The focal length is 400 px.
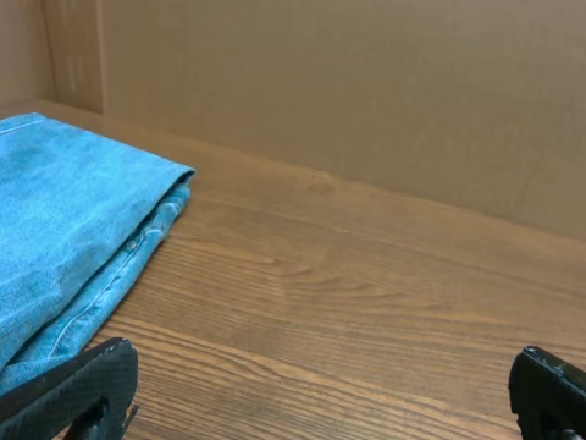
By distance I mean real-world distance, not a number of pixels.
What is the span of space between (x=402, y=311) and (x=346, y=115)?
0.318 metres

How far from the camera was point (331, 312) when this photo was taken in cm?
35.4

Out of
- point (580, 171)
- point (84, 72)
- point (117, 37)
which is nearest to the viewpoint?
point (580, 171)

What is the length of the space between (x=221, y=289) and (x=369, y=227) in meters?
0.218

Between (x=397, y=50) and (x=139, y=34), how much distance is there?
36.9 centimetres

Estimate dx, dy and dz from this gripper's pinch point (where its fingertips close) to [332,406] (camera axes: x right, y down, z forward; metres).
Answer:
(0.020, 0.095, 0.178)

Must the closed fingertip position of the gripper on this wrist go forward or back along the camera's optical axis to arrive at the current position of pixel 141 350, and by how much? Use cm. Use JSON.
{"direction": "forward", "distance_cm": 19.7}

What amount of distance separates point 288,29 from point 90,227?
1.204ft

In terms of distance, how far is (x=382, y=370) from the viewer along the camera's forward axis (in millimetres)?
305

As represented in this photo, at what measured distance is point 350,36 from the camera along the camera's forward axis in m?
0.526

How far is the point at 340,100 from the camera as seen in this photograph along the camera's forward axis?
0.570 metres

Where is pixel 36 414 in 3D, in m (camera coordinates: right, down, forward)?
(-0.041, 0.032, 0.067)

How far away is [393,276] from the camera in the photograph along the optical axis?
0.414 m

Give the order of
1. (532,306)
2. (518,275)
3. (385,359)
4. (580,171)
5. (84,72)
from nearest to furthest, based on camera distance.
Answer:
1. (385,359)
2. (532,306)
3. (518,275)
4. (580,171)
5. (84,72)

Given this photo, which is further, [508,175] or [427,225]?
[508,175]

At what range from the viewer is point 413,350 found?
1.077ft

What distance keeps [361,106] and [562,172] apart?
30.8cm

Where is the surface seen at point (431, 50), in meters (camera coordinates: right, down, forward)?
(0.184, -0.225, 0.511)

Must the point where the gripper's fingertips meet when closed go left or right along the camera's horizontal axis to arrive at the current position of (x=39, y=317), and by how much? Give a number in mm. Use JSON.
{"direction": "left", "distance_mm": 168}

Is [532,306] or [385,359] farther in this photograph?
[532,306]

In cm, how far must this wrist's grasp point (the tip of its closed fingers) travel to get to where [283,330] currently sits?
24.0

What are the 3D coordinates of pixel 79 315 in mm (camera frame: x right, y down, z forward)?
(-149, 68, 291)

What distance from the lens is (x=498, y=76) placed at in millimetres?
506

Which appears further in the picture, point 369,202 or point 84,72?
point 84,72

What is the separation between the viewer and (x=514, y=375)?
9.1 cm

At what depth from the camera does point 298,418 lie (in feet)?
0.859

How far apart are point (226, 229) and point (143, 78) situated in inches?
12.89
